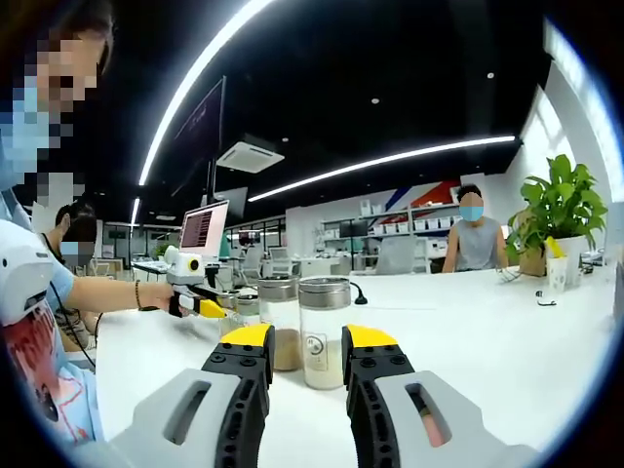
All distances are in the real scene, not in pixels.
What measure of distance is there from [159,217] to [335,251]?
5086 millimetres

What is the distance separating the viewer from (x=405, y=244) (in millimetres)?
1795

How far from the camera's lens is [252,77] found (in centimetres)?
172.0

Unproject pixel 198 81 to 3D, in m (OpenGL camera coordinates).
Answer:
(-1.267, 1.716, -1.585)

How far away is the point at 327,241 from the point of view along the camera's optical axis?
537.3 cm

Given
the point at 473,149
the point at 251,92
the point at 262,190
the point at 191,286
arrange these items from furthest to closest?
the point at 262,190, the point at 473,149, the point at 251,92, the point at 191,286

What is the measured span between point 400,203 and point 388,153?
1.84m

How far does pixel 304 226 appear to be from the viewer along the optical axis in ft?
17.96

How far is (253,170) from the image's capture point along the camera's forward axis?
3.70m

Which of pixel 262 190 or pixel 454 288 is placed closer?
pixel 454 288

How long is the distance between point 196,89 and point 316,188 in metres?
3.92

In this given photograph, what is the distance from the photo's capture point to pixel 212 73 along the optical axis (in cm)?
153.3

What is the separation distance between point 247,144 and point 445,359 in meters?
3.17

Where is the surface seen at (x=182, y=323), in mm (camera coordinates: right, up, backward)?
(-286, -202, -364)

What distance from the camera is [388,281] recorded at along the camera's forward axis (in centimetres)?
88.2

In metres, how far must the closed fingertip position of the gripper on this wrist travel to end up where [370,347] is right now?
0.05

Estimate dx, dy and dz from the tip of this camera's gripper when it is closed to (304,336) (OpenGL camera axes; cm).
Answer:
(-1.7, -5.1, -6.4)

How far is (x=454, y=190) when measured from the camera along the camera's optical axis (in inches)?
160.07

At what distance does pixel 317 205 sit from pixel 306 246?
115.7 centimetres

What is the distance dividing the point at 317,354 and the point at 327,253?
5.10m

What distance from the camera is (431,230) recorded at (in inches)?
172.67

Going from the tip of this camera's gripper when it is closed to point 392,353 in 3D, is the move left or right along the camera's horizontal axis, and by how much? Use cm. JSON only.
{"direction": "right", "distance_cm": 2.5}

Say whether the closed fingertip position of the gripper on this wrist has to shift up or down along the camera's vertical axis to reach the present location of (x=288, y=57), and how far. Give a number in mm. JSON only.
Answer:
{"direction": "up", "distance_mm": 1828}

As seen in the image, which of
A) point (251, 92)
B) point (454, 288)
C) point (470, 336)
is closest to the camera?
point (470, 336)

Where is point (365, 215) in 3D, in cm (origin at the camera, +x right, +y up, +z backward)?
(147.1, 46.4, -541.4)

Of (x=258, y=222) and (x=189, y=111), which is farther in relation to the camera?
(x=258, y=222)

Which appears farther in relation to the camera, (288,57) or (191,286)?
(288,57)
